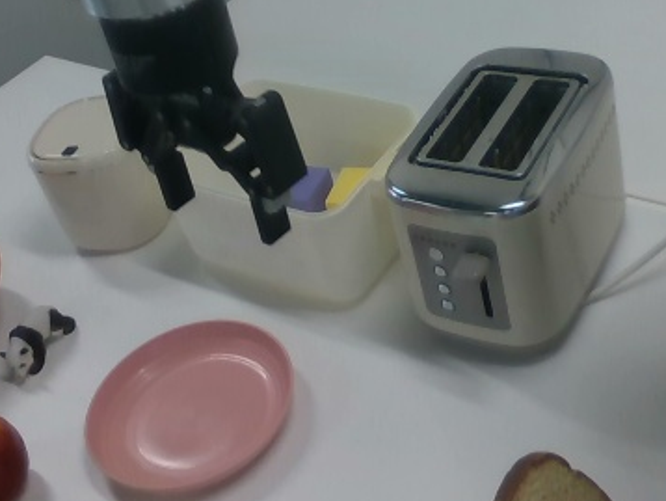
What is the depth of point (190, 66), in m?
0.65
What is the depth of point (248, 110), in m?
0.65
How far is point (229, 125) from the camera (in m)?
0.68
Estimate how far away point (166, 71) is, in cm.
65.1
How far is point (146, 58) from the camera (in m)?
0.65
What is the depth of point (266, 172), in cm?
66.5
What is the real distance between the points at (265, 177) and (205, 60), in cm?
7.8
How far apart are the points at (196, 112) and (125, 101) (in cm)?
7.1
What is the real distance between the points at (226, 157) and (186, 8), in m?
0.09
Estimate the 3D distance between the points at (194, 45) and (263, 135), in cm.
6.5
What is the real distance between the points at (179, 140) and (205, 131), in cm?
3.8
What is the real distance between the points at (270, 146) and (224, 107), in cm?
3.7
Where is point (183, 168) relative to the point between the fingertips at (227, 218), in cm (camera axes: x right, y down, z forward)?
-3.2, -3.2, 2.1
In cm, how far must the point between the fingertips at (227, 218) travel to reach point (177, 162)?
5.3
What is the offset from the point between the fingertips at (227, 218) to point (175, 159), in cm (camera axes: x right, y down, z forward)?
-3.6, -3.9, 1.5
